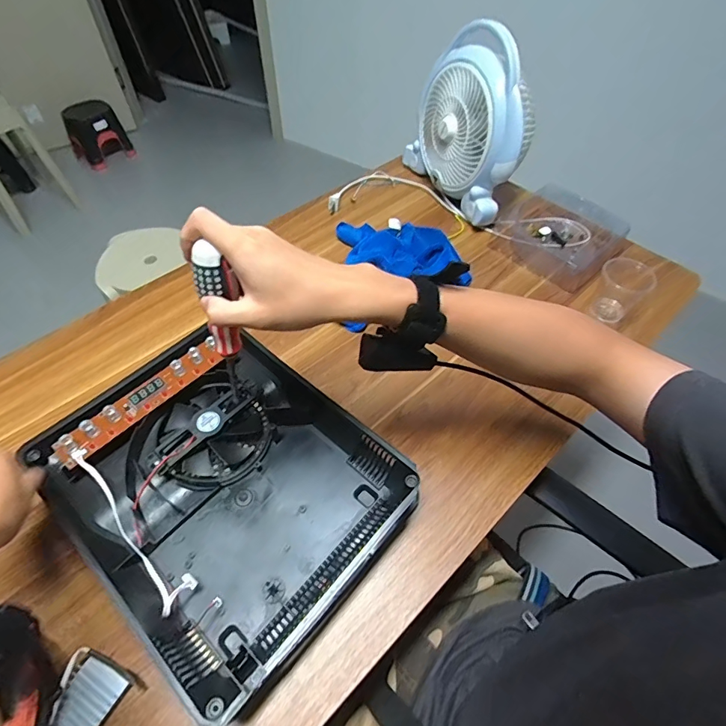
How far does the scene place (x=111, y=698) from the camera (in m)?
0.372

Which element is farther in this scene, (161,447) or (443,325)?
(161,447)

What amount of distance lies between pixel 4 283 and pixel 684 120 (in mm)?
2296

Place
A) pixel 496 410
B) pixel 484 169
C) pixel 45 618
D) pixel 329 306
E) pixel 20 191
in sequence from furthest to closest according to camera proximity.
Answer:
pixel 20 191 → pixel 484 169 → pixel 496 410 → pixel 45 618 → pixel 329 306

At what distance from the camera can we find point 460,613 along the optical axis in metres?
0.554

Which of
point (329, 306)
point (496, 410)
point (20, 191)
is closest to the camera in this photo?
point (329, 306)

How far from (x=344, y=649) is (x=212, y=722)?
122mm

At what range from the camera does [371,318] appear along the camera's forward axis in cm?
35.9

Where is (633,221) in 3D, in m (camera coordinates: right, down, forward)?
(0.527, -0.276, 0.857)

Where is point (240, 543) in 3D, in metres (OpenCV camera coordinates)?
(-0.122, 0.181, 0.440)

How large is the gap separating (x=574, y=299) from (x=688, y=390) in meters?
0.378

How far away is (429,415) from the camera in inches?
21.25

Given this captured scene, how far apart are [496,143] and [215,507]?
666 millimetres

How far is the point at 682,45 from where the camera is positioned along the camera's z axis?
40.3 cm

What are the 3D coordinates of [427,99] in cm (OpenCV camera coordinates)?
(11.7, -47.7, 79.9)

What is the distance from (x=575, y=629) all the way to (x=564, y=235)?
61.5cm

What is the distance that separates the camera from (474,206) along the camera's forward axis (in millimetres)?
759

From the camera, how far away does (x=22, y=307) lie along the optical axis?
1.828 metres

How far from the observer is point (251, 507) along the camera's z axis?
461 mm

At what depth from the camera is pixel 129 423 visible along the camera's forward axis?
1.587 feet

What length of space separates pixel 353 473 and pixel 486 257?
17.26 inches

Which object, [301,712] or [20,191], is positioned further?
[20,191]

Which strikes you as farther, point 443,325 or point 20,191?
point 20,191
